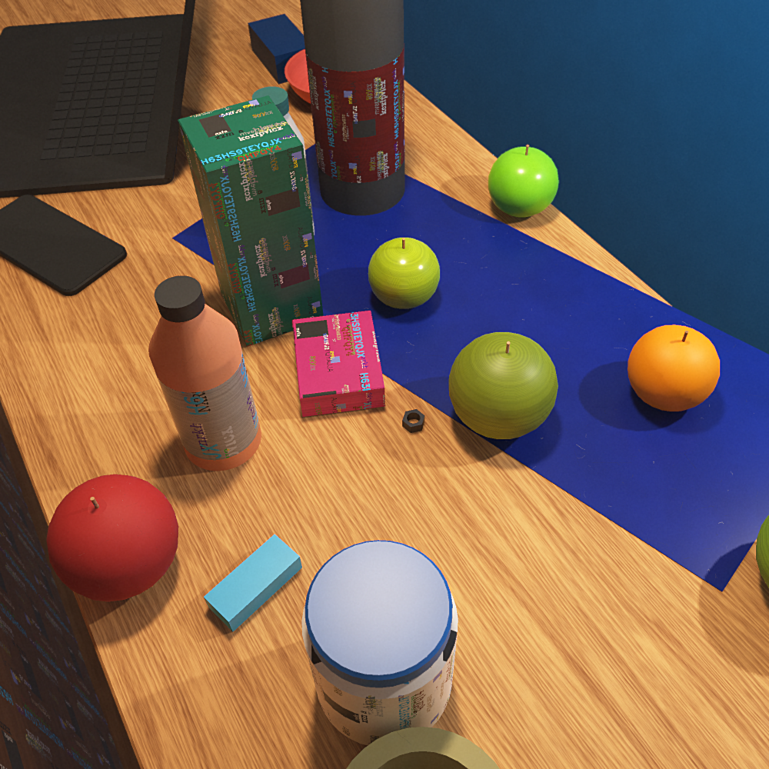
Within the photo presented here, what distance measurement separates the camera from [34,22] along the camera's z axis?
1.094 meters

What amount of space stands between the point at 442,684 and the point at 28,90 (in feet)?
2.797

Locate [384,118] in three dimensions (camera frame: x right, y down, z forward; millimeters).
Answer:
(0, -242, 742)

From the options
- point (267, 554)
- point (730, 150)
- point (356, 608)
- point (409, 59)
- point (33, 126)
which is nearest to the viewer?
point (356, 608)

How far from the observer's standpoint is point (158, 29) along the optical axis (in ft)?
3.440

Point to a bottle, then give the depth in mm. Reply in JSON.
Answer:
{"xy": [203, 377], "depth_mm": 545}

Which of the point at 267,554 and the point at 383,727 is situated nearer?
the point at 383,727

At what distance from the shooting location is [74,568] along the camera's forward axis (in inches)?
20.17

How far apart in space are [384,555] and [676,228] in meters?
0.899

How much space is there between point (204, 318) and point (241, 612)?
0.195 meters

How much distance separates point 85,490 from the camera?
53.2cm

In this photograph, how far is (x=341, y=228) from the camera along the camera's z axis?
31.76 inches

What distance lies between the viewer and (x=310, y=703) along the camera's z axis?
51.5 centimetres

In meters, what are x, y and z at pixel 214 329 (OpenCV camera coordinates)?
(-0.113, -0.036, 0.542)

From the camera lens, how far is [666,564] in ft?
1.866

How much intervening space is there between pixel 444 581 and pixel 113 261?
0.493 meters

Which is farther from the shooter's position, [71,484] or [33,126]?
[33,126]

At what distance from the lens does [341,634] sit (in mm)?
427

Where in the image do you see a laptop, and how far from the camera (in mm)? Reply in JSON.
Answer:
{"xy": [91, 103], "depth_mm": 940}
